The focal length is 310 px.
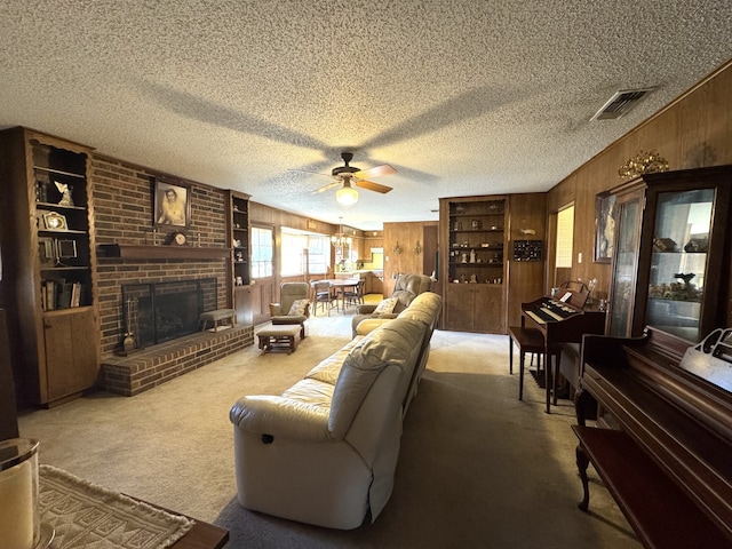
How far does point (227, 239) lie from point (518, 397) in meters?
4.49

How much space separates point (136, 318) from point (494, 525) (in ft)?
12.8

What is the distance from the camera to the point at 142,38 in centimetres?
150

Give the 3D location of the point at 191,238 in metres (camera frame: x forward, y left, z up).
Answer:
(4.34, 2.41, 0.50)

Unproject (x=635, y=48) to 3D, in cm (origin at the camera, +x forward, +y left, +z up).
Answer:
(158, -135, 114)

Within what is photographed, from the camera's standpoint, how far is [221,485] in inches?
73.8

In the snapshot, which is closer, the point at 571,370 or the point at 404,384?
the point at 404,384

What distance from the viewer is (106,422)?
2576mm

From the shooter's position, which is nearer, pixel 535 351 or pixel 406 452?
pixel 406 452

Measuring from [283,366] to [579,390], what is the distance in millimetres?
3046

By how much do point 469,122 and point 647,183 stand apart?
4.05 ft

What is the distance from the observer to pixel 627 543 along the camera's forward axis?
4.92ft

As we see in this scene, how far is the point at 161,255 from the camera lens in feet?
12.2

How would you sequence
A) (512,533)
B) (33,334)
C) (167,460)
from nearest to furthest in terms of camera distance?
(512,533)
(167,460)
(33,334)

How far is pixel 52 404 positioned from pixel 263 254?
423 cm

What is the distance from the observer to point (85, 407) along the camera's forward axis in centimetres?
283

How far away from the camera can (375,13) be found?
1360 millimetres

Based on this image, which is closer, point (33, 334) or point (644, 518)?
point (644, 518)

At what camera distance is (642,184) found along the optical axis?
1.81 meters

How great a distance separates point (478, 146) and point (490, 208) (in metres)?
2.80

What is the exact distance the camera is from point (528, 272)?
17.1ft

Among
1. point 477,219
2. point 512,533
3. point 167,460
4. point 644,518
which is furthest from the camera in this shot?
point 477,219

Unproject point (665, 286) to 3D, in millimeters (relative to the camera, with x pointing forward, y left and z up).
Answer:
(1835, -1746, -70)
